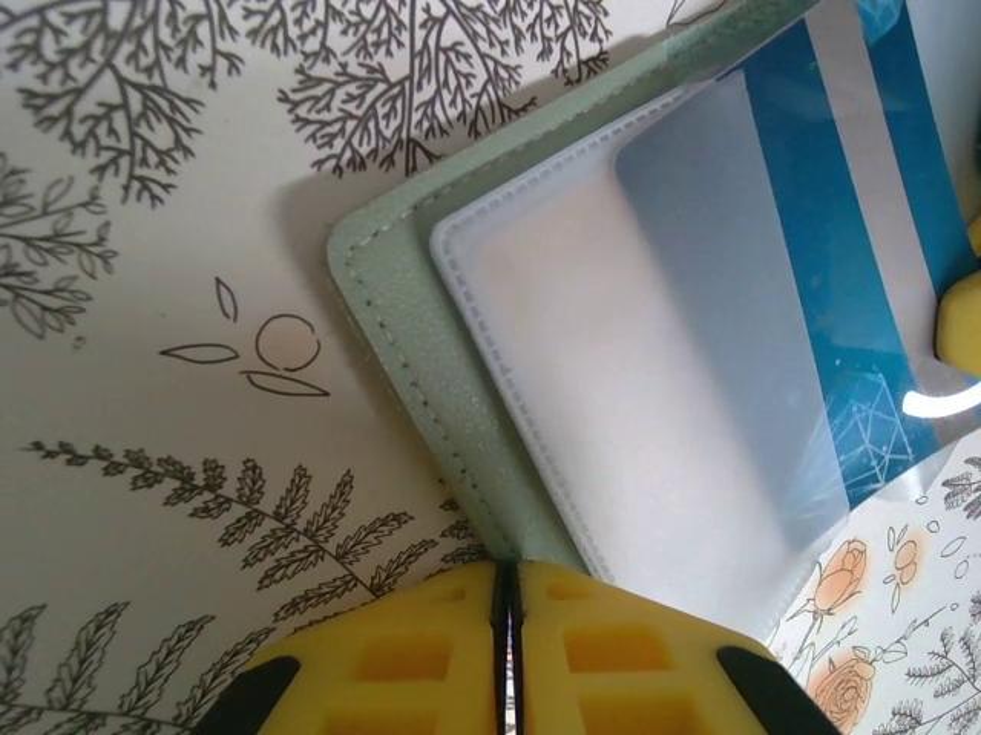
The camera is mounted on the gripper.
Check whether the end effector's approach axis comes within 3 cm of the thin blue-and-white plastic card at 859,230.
no
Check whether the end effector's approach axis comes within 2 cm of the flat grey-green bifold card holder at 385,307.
no
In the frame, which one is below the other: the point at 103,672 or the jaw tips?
the point at 103,672
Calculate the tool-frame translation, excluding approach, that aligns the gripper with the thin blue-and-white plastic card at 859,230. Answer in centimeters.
6.4 cm right; 4.7 cm up
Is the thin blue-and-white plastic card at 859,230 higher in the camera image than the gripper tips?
yes
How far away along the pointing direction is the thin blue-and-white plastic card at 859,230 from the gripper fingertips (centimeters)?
3.9 cm
